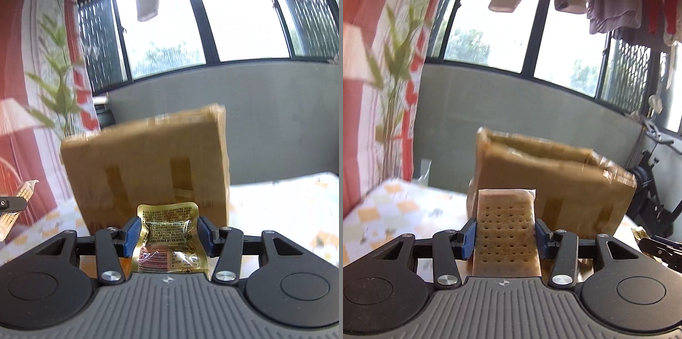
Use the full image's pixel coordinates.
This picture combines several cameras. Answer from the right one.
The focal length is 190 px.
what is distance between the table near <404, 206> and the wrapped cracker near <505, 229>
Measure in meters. My estimate is 0.42 m.
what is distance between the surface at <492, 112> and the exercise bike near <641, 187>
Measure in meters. My estimate is 1.40 m.
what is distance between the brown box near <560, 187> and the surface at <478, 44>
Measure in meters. My estimate is 1.56 m.
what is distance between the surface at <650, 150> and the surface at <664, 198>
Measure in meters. My estimate is 0.48 m.
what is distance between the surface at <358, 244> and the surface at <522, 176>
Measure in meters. My estimate is 0.34 m.
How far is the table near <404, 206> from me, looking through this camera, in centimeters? I'd say 45 cm.
